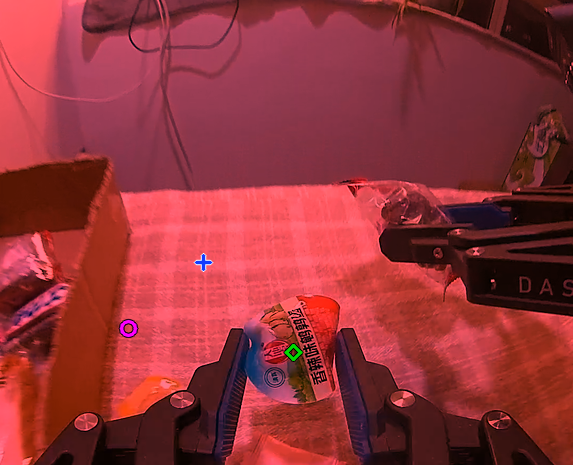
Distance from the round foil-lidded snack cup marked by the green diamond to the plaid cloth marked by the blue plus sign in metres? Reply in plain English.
They're about 0.132 metres apart.
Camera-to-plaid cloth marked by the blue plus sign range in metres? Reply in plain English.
Roughly 0.223 metres from the viewpoint.
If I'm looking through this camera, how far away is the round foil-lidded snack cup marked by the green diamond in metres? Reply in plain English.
Its depth is about 0.108 metres.
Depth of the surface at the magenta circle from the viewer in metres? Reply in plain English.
Somewhere near 0.178 metres.
